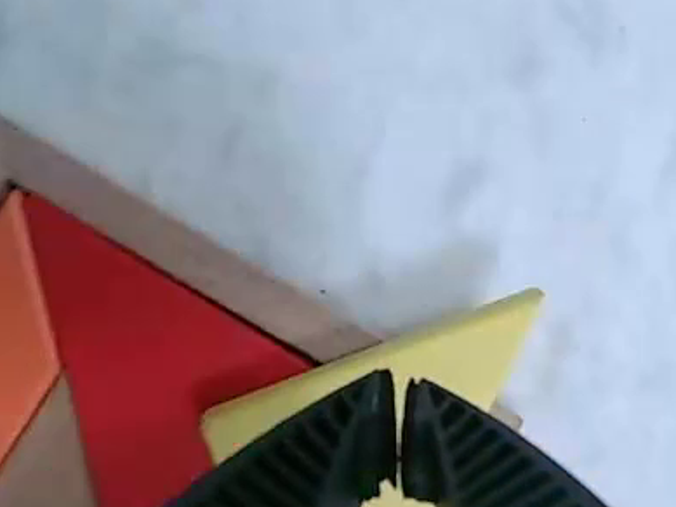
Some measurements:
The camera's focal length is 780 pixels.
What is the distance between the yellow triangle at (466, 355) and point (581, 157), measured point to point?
The distance is about 2.0 inches.
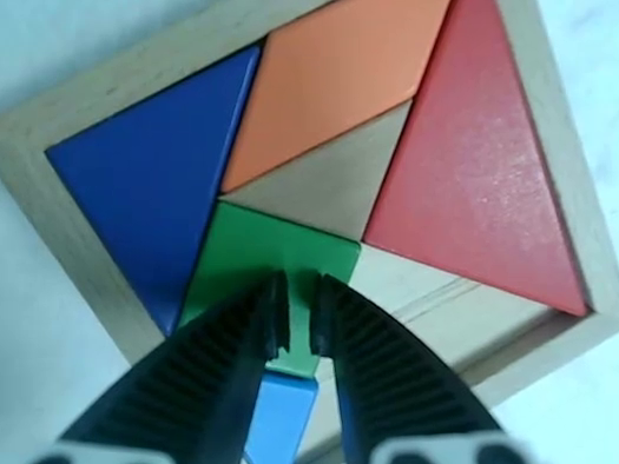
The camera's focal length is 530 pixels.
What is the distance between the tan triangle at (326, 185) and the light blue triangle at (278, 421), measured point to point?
The distance is about 2.3 inches.
